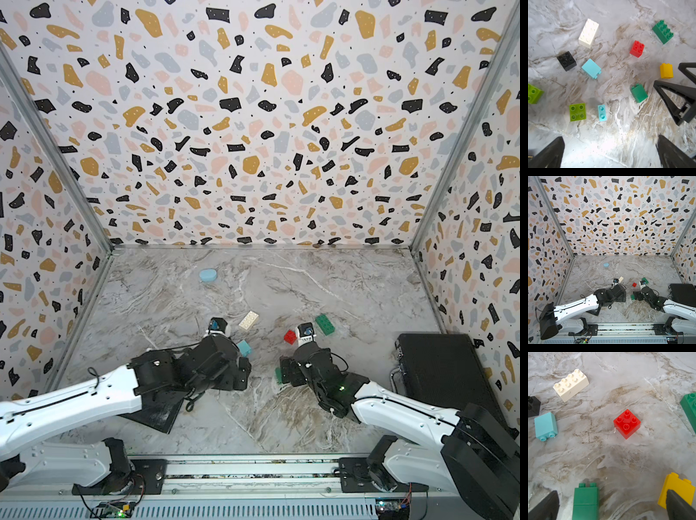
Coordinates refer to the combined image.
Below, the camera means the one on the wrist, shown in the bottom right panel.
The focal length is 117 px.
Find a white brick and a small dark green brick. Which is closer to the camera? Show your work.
White brick: pixel (571, 385), depth ≈ 23.0 cm
Small dark green brick: pixel (585, 504), depth ≈ 15.1 cm
Comparison: 15.1 < 23.0
Closer to the camera: small dark green brick
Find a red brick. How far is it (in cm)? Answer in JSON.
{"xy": [626, 424], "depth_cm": 17.9}
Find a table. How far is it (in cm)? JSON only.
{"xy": [647, 353], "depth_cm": 26.6}
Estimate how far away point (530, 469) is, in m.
0.19
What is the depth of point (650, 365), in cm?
25.2
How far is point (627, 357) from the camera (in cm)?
26.9
